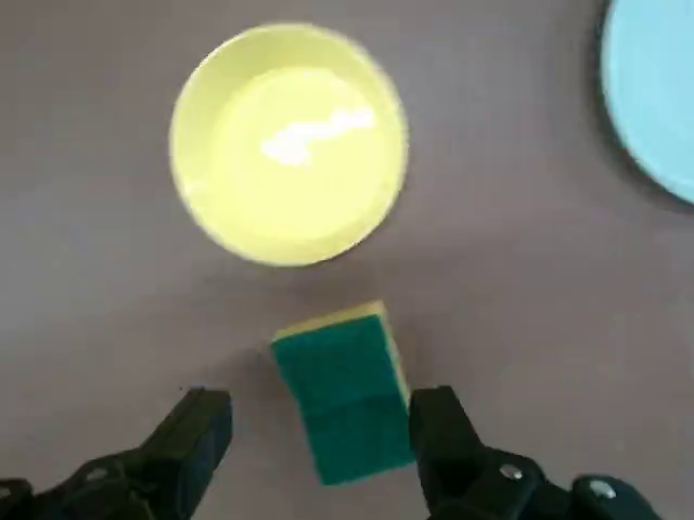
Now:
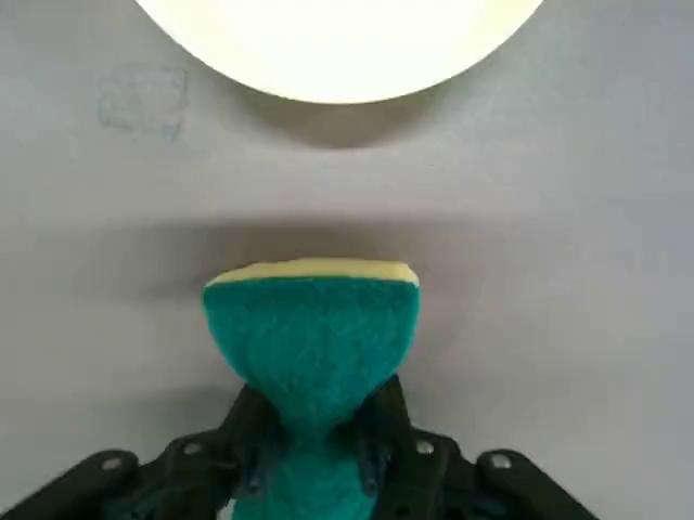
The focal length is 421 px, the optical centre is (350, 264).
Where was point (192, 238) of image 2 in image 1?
[262, 332]
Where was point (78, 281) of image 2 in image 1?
[207, 371]
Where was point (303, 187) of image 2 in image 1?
[314, 289]
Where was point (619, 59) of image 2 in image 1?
[464, 174]
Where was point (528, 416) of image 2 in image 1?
[485, 383]
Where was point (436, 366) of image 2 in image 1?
[419, 368]
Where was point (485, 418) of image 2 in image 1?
[459, 391]
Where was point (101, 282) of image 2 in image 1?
[219, 369]
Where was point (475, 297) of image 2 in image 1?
[428, 322]
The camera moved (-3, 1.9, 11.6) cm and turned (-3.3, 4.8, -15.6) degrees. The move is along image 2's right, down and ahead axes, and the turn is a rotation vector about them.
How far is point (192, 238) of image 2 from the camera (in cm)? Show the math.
In image 1: (262, 332)
Lens distortion: small
Without the rotation = (262, 332) rotated by (3.3, -4.8, 15.6) degrees = (213, 278)
Disparity in y = 278 − 238 = 40 px
Pixels from centre = 278 − 264 = 14 px
Depth = (focal length × move down − pixels from centre × move ahead) / disparity = (421 × 1.9 − 14 × 11.6) / 40 = (799.9 − 162.4) / 40 = 637.5 / 40 = 15.9 cm
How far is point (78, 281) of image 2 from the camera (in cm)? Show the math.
In image 1: (207, 371)
Lens distortion: small
Without the rotation = (207, 371) rotated by (3.3, -4.8, 15.6) degrees = (147, 301)
Disparity in x = 147 − 78 = 69 px
Pixels from centre = 147 − 350 = -203 px
Depth = (focal length × move right − pixels from centre × move ahead) / disparity = (421 × (-3) − (-203) × 11.6) / 69 = (-1263 − (-2354.8)) / 69 = 1091.8 / 69 = 15.8 cm
